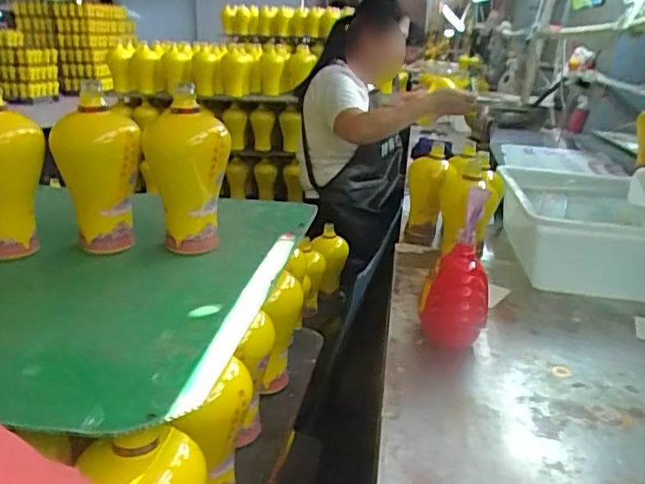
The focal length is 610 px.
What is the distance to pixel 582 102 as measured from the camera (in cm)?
247.6

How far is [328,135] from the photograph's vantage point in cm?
157.4

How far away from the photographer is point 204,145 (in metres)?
0.686

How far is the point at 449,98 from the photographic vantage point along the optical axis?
136.4 centimetres

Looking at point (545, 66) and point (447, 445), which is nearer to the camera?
point (447, 445)

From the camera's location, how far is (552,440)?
2.347 feet

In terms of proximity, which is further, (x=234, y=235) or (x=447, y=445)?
(x=234, y=235)

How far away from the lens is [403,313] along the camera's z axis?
1.004 metres

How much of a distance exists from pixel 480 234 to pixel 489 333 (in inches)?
12.78

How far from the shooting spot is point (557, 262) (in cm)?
112.9

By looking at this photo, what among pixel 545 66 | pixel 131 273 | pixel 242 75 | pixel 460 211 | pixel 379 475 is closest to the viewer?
pixel 379 475

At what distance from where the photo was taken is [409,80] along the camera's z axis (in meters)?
2.520

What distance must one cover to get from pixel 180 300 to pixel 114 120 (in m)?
0.215

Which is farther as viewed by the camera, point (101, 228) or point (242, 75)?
point (242, 75)

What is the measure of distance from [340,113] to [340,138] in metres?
0.119

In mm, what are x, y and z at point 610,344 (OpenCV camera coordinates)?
(459, 162, 962)

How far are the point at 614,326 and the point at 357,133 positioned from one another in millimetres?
740

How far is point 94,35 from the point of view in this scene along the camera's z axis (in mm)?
1337

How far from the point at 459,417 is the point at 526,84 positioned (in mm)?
2256

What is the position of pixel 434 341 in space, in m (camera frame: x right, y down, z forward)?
(0.174, 0.155, 0.939)

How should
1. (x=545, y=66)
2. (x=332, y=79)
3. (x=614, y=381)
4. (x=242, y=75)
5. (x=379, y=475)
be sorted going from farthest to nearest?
(x=545, y=66) > (x=242, y=75) > (x=332, y=79) > (x=614, y=381) > (x=379, y=475)

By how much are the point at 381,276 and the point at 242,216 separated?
51.4cm

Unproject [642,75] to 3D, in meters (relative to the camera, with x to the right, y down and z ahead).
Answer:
(1.146, -0.594, 2.165)
